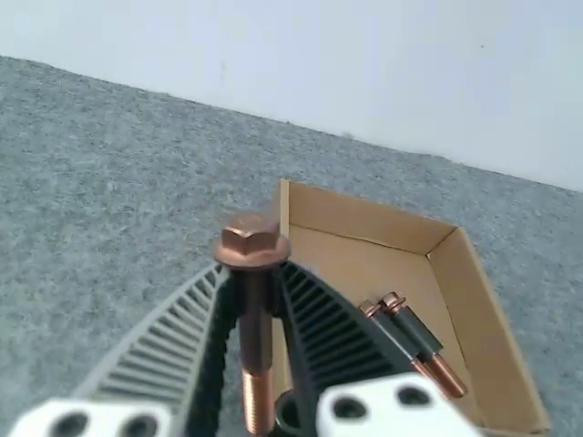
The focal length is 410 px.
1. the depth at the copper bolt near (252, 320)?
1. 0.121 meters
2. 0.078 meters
1
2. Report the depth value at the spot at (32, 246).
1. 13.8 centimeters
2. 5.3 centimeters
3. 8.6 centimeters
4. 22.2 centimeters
4
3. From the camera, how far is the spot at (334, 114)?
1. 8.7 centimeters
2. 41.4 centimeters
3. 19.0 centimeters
2
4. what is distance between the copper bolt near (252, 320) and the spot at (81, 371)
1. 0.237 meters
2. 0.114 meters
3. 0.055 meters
2
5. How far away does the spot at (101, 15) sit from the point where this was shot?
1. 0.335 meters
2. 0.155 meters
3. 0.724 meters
1
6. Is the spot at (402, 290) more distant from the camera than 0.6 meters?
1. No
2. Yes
1
